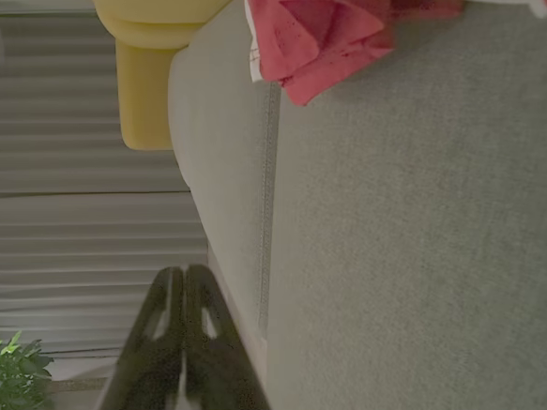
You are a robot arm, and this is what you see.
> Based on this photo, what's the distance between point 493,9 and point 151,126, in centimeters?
Around 290.4 cm
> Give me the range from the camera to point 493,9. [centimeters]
Around 16.9 cm
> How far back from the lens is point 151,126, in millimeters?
Around 2912 mm
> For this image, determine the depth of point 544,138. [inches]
Around 6.0 in
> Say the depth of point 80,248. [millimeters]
Around 3775 mm
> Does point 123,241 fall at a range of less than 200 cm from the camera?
No
